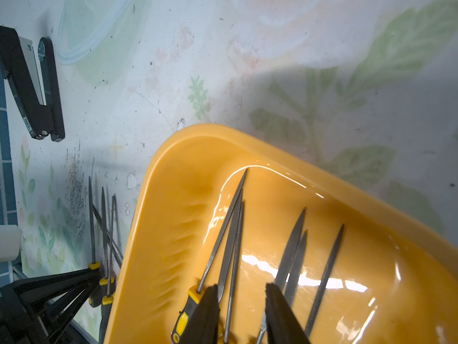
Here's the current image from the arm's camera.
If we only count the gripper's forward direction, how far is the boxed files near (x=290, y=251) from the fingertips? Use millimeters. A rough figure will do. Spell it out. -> forty-three millimetres
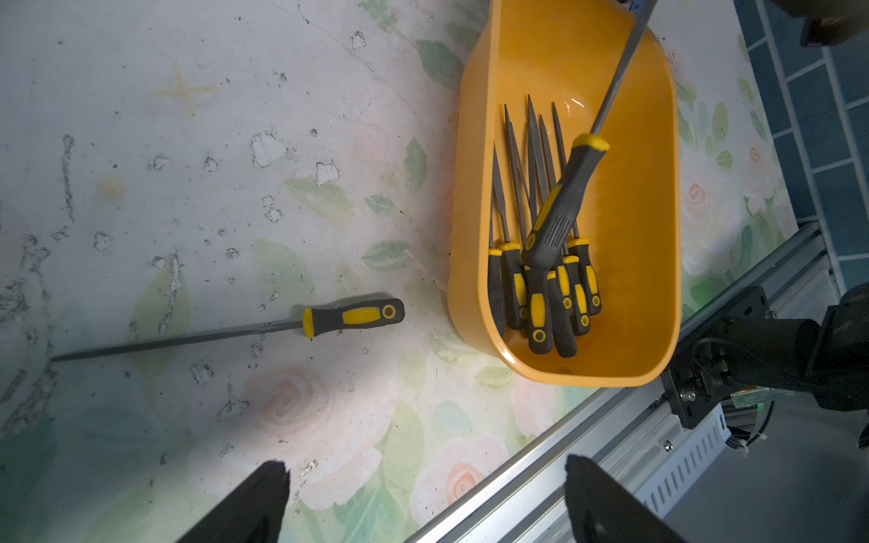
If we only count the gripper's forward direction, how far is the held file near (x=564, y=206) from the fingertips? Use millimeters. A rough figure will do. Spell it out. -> one hundred twenty-five millimetres
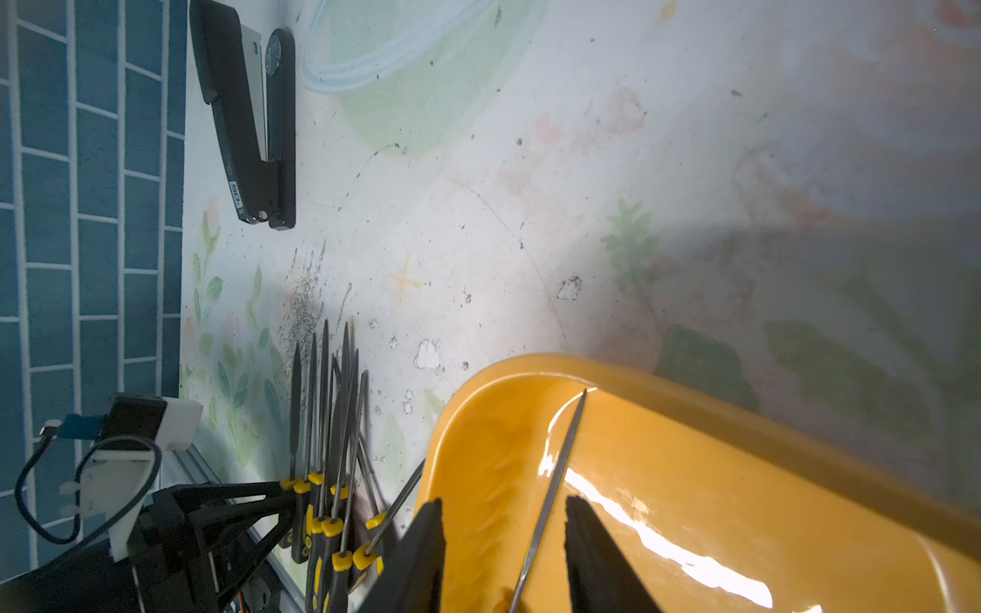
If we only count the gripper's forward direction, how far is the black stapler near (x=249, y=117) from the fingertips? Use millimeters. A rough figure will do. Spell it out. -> two hundred forty millimetres
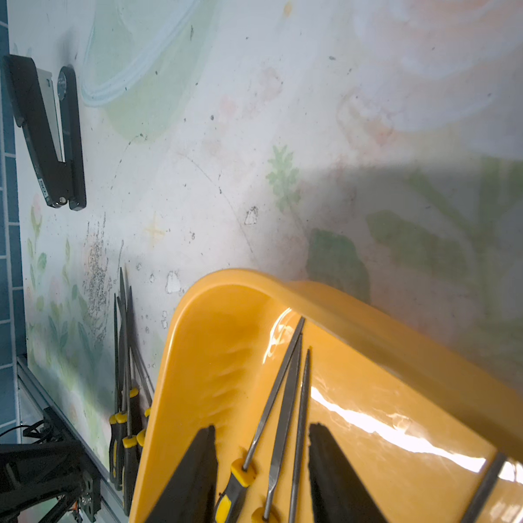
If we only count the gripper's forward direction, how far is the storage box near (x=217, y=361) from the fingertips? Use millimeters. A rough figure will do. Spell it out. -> sixty-seven millimetres
